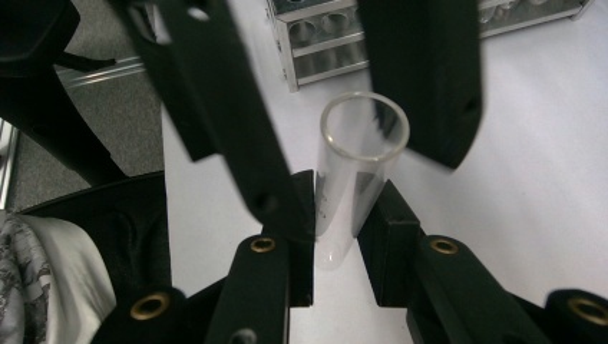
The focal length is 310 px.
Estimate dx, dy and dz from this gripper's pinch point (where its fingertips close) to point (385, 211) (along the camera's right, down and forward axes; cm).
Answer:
(1.1, 0.3, -3.6)

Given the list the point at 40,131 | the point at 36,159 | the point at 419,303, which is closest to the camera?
the point at 419,303

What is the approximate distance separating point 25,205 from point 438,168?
4.164ft

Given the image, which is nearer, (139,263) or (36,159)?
(139,263)

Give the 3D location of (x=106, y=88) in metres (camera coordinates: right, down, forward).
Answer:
(-0.723, -0.308, 1.137)

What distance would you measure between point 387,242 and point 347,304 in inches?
5.03

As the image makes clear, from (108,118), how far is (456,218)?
1201 millimetres

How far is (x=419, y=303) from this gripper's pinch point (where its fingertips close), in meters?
0.051

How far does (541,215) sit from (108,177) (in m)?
0.527

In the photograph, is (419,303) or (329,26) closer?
(419,303)

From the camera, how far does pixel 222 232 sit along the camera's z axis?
0.685 ft

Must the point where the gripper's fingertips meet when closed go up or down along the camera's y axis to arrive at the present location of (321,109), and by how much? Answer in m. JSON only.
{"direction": "up", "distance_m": 0.054}

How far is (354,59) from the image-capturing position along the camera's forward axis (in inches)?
9.37

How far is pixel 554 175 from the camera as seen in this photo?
0.667ft

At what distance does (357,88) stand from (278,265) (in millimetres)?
206

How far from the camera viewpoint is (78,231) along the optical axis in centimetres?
31.5

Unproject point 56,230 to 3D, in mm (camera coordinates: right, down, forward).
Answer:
(-249, 59, 312)

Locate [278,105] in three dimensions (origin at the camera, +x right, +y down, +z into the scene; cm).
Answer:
(-1.9, -5.2, 24.5)

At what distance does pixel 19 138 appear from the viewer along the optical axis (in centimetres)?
111.1

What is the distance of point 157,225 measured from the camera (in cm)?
33.3

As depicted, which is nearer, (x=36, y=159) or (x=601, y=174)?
(x=601, y=174)

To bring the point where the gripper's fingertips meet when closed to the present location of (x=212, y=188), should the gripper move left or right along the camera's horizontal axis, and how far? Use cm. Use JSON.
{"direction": "left", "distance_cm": 7.3}

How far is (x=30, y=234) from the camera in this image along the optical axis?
28.8 centimetres

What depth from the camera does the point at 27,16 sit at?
0.248 metres

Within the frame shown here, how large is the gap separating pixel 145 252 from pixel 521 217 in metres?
0.328

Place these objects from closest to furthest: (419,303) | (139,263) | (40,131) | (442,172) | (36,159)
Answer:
(419,303) → (442,172) → (139,263) → (40,131) → (36,159)

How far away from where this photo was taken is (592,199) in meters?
0.195
